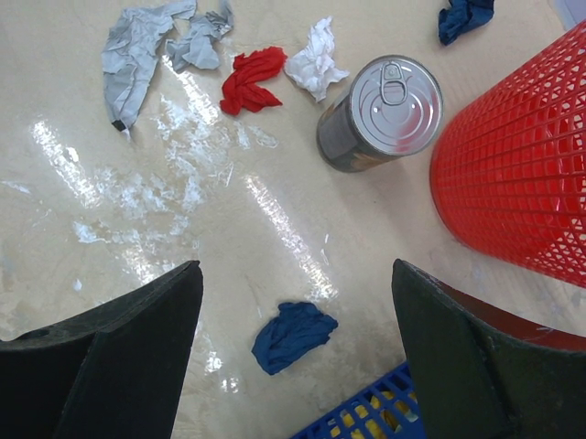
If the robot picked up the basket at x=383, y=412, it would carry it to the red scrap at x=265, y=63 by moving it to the left in the frame.
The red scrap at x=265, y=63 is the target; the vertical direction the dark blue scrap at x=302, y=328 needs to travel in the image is up.
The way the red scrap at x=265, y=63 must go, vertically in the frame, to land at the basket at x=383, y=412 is down.
